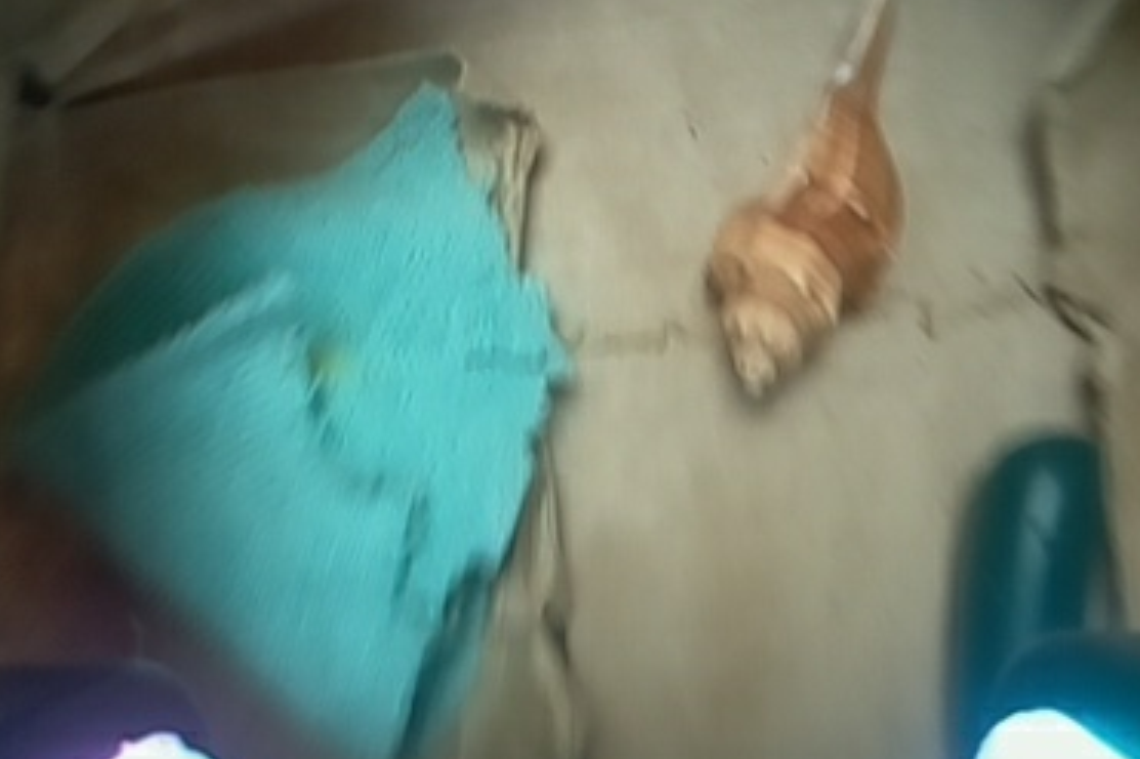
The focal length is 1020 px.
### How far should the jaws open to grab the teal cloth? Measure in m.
0.080 metres

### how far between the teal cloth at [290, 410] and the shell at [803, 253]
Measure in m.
0.087 metres

